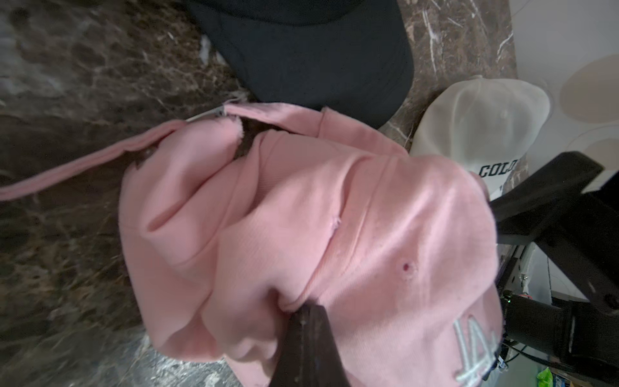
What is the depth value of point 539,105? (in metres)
0.230 m.

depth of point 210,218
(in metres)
0.083 m.

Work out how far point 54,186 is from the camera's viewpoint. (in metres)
0.089 m.

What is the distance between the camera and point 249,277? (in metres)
0.076 m.

